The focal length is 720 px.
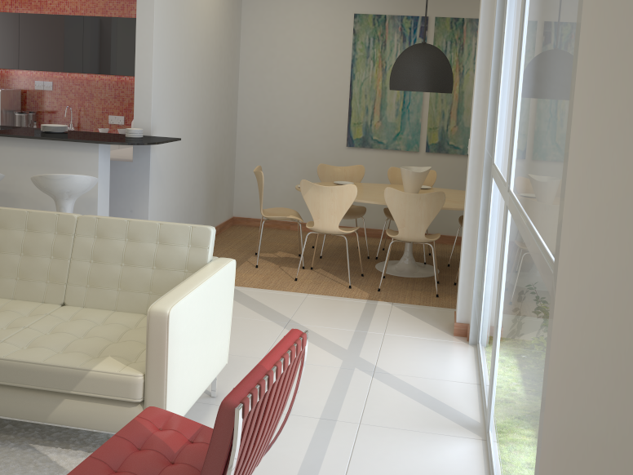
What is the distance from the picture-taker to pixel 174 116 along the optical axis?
647 centimetres

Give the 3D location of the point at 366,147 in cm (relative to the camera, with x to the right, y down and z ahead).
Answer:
(57, -103, 817)

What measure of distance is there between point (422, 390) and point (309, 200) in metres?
2.41

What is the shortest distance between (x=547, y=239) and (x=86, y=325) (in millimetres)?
2485

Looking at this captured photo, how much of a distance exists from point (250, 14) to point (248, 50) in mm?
411

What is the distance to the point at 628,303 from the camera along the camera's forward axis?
0.96 m

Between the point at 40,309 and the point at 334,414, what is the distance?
65.5 inches

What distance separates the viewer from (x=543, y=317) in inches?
84.3

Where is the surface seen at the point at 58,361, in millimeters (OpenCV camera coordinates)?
(-1144, 543, 3292)

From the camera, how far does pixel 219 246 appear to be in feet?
24.8

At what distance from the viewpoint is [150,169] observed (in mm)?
6091

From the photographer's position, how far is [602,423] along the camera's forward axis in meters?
1.07

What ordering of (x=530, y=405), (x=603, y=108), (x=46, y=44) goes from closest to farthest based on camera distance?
(x=603, y=108)
(x=530, y=405)
(x=46, y=44)

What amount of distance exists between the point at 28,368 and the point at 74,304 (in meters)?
0.76

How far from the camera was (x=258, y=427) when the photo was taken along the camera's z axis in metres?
2.41

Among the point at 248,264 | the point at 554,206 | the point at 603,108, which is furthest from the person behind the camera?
the point at 248,264

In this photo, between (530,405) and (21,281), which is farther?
(21,281)

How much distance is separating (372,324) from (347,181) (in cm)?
241

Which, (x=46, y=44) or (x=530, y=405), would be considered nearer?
(x=530, y=405)

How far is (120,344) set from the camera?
3516 mm

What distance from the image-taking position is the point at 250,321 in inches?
208

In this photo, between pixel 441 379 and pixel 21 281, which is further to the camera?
pixel 441 379

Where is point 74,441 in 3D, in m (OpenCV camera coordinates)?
(-1.13, 0.94, 3.50)
